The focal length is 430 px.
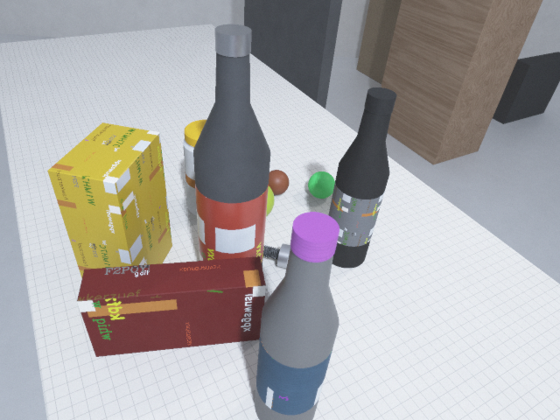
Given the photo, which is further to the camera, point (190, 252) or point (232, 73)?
point (190, 252)

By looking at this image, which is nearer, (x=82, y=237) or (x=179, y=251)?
(x=82, y=237)

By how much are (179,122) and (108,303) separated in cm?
51.6

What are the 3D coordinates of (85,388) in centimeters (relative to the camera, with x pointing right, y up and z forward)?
(-19.0, -17.4, 41.3)

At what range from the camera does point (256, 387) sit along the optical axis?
1.268 feet

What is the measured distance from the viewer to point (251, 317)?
0.442 meters

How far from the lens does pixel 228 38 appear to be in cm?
33.9

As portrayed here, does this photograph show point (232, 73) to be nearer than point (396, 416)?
Yes

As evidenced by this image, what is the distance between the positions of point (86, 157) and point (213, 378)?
25.4 centimetres

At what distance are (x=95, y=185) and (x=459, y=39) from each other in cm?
199.2

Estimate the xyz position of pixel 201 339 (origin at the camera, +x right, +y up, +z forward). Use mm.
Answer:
(-83, -137, 451)

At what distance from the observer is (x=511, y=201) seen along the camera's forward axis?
6.836 feet

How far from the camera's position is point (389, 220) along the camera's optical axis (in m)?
0.653

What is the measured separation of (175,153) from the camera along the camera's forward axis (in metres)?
0.750

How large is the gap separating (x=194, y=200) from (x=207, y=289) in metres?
0.220

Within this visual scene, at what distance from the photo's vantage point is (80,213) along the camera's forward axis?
422 mm

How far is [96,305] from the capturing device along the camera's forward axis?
39.0 centimetres
